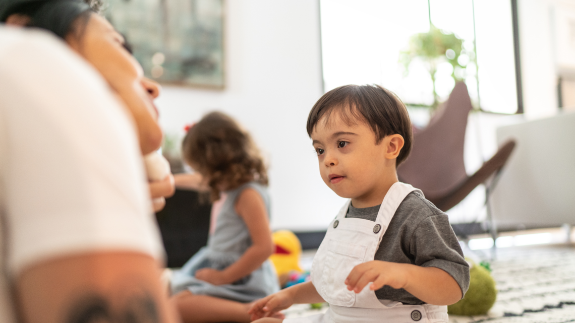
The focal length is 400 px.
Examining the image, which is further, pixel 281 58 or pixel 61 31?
pixel 281 58

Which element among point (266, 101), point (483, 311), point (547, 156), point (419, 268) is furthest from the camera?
point (266, 101)

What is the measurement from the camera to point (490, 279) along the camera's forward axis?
47.2 inches

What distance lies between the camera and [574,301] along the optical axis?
4.29ft

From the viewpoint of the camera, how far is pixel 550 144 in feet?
8.29

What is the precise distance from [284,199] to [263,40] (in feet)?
4.60

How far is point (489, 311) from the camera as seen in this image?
1.23 m

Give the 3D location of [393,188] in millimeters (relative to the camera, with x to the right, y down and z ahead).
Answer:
(201, 51, 750)

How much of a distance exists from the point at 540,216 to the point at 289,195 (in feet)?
6.07

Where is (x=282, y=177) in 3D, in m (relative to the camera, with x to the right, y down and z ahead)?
(-0.05, 0.14, 3.43)

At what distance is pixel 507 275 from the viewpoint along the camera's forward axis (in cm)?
186

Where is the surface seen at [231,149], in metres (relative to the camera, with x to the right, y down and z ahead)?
(-0.20, -0.04, 1.39)

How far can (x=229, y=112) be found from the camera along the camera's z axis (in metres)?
3.30

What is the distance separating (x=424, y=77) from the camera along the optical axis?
13.5 ft

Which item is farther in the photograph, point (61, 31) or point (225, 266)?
point (225, 266)

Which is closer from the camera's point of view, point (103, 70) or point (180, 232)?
point (103, 70)

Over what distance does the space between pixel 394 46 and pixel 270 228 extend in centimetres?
342

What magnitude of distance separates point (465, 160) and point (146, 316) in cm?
449

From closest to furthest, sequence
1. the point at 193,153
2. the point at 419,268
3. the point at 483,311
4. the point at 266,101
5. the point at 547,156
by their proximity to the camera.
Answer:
the point at 419,268, the point at 483,311, the point at 193,153, the point at 547,156, the point at 266,101

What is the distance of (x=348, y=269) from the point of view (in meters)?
0.72

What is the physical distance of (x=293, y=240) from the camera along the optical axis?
2.17 meters

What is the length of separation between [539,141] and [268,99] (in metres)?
2.06

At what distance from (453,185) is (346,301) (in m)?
1.54
